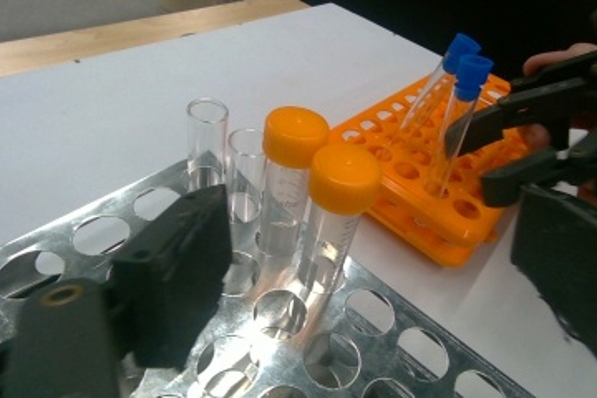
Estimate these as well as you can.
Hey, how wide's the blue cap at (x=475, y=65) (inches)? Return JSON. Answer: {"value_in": 0.6}
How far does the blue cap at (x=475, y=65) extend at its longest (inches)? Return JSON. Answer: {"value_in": 0.9}
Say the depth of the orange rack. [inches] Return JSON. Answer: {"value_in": 8.4}
